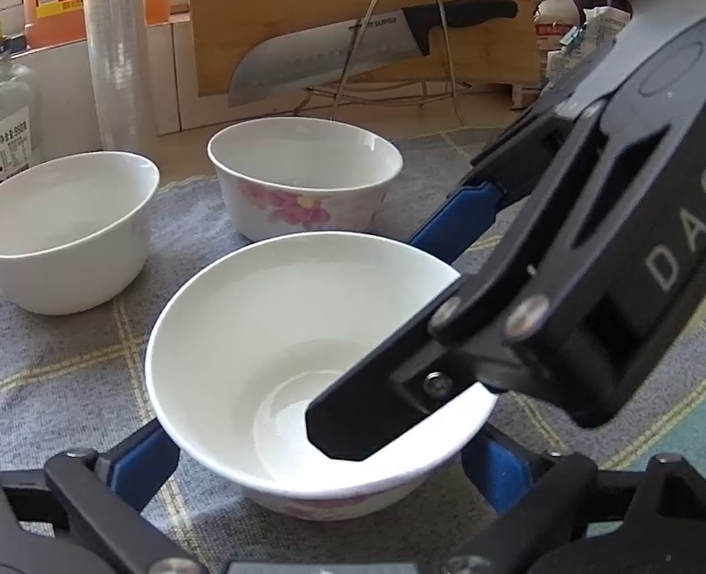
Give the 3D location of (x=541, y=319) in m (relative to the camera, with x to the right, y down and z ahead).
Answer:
(0.022, 0.004, 0.054)

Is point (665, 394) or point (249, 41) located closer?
point (665, 394)

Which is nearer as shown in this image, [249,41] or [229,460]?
[229,460]

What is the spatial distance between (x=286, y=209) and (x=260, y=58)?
19.6 cm

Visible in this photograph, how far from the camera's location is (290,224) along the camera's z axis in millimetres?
248

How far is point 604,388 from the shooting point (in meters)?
0.05

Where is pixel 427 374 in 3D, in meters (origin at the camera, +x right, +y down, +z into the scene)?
(0.013, 0.015, 0.086)

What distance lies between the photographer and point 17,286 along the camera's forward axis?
0.638 ft

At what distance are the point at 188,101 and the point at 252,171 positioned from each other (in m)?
0.20

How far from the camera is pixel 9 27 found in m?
0.38

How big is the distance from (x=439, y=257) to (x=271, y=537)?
117mm

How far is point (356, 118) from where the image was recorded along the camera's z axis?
47.3 cm

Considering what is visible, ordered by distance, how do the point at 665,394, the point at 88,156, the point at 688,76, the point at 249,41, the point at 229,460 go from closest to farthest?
the point at 688,76 → the point at 229,460 → the point at 665,394 → the point at 88,156 → the point at 249,41

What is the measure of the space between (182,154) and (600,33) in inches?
19.69

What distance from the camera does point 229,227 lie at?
288 millimetres

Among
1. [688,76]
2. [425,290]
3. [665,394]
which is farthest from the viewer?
[665,394]

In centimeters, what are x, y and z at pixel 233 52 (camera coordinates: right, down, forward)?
(-9.3, -18.8, 36.0)

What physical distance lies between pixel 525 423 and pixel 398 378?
0.13 meters

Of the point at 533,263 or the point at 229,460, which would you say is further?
the point at 229,460

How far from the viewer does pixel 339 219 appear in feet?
0.82

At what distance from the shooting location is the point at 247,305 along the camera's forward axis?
0.18m

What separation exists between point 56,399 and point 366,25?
36.6 cm

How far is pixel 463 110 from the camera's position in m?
0.53
